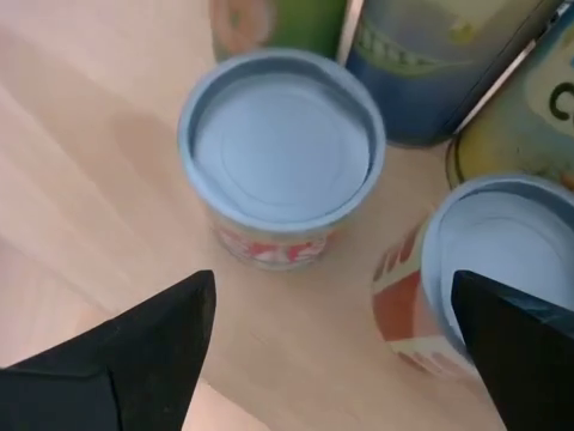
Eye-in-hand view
depth to the spot at pixel x=71, y=113:
185 millimeters
depth to the spot at pixel x=130, y=109:
187 millimeters
depth to the spot at pixel x=319, y=223:
110 millimeters
depth to the spot at pixel x=181, y=377:
84 millimeters
depth to the spot at pixel x=97, y=302:
156 millimeters
depth to the spot at pixel x=505, y=333:
82 millimeters
the spot at pixel x=432, y=18 depth:
121 millimeters
Distance (the spot at pixel x=181, y=377, the spot at pixel x=97, y=302):
89 millimeters
